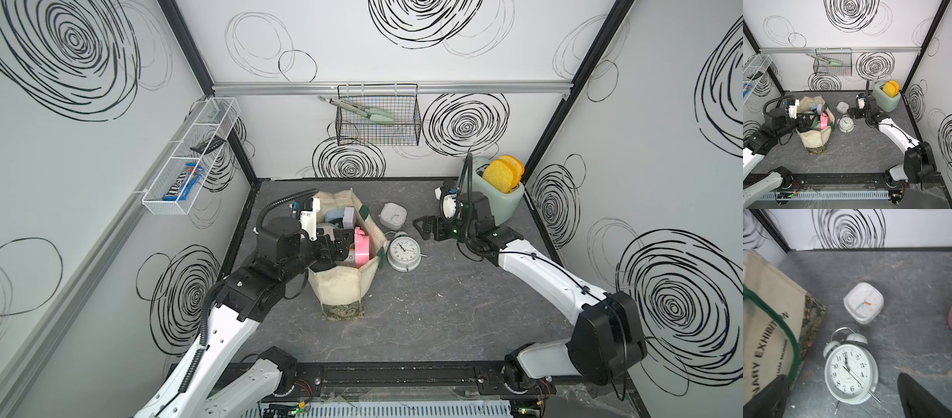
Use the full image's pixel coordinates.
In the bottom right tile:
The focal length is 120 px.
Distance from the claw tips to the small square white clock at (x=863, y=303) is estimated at 23.5 cm.
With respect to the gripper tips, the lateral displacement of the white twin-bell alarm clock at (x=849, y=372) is 1.2 cm to the right.
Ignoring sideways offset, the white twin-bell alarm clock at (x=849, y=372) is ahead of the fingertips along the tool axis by 10.6 cm.
